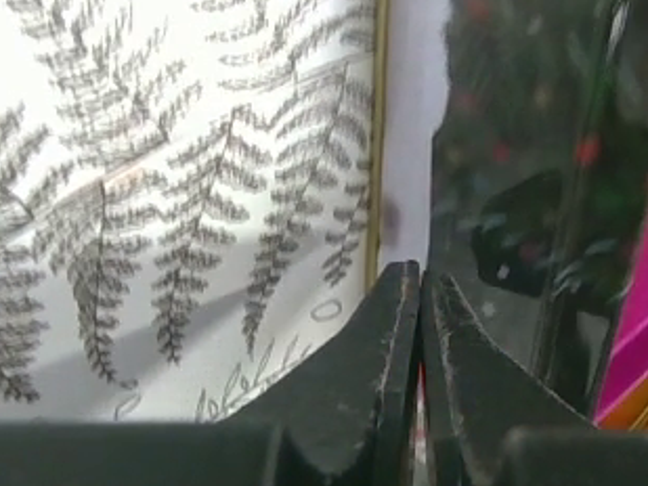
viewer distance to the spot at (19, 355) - 12cm
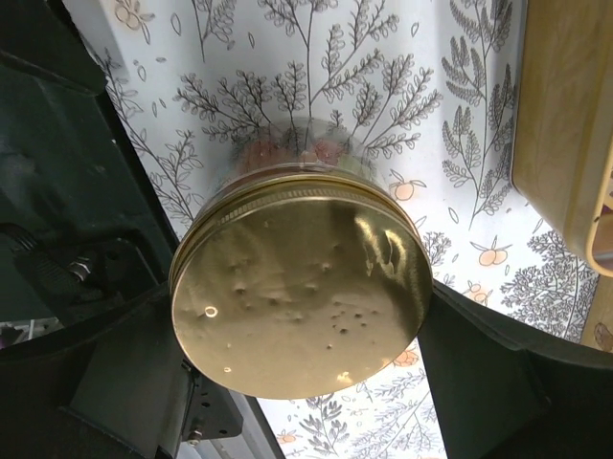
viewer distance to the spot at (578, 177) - 12cm
